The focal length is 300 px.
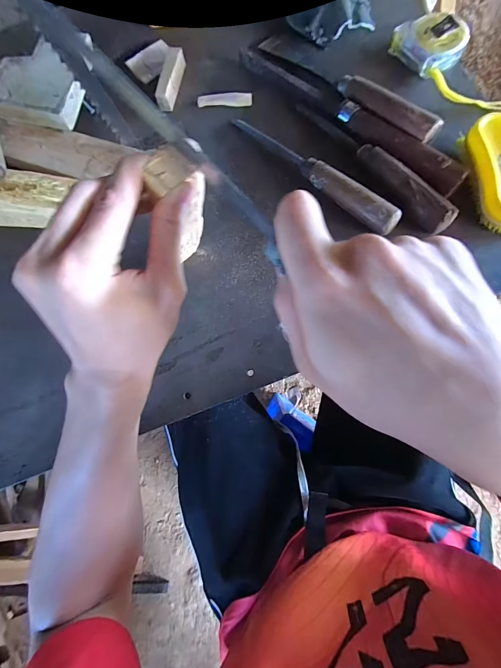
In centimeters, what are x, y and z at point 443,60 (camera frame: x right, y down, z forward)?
(22.5, -31.9, 35.5)

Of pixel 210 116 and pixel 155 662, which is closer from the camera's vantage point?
pixel 210 116

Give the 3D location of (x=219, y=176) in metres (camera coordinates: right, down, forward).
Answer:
(-0.037, -0.189, 0.365)

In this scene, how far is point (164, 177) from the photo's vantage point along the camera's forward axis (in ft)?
0.554

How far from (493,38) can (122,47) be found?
1.626 meters

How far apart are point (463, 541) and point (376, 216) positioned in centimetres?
41.2

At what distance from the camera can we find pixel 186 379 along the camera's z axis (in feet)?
1.063

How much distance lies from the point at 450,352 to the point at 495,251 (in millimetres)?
300

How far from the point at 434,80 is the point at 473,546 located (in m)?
0.561

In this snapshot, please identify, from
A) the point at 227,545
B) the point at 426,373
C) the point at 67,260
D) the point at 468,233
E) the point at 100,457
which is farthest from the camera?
the point at 227,545

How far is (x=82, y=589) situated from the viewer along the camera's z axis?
0.242 m

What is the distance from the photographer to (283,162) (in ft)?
1.178

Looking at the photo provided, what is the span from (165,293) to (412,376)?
13.5 cm

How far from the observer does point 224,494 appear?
0.410 metres

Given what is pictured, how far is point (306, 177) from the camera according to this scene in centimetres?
34.4

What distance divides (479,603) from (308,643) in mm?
151

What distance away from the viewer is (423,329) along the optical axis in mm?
116

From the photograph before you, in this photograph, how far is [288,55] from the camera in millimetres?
391

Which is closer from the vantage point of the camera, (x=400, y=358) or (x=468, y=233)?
(x=400, y=358)

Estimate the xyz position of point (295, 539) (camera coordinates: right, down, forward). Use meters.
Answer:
(0.057, 0.264, 0.390)

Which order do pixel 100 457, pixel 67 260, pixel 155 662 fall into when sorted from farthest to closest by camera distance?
pixel 155 662
pixel 100 457
pixel 67 260

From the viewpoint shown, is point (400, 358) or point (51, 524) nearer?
point (400, 358)

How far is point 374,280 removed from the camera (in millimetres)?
122
